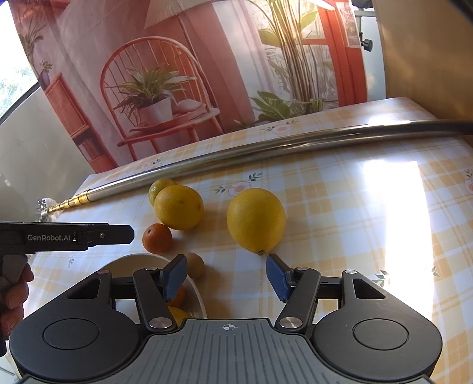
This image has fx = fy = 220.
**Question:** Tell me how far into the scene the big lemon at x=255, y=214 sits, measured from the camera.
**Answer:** 18.4 centimetres, roughly.

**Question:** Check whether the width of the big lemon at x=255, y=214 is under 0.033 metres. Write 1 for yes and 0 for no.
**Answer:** 0

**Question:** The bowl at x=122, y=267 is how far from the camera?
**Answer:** Maybe 23.1 centimetres.

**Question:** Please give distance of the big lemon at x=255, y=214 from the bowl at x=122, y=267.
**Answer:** About 16.6 centimetres apart.

